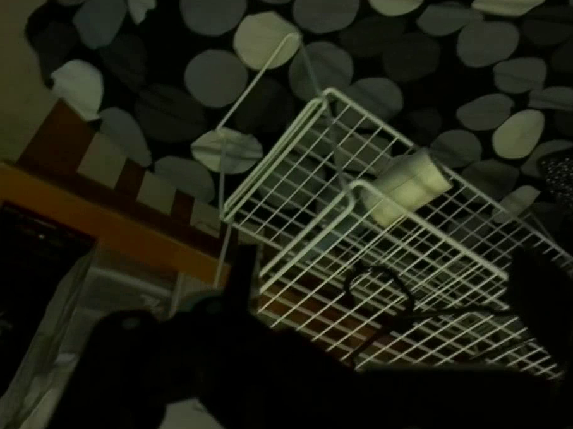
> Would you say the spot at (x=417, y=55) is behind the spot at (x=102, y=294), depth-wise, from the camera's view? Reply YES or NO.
NO
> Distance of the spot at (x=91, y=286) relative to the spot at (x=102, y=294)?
5.1 cm
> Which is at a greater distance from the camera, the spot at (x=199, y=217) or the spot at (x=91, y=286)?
the spot at (x=91, y=286)
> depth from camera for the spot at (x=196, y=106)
72.8 cm
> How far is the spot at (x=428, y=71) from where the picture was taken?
67.7 cm
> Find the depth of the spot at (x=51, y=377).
152.6 cm
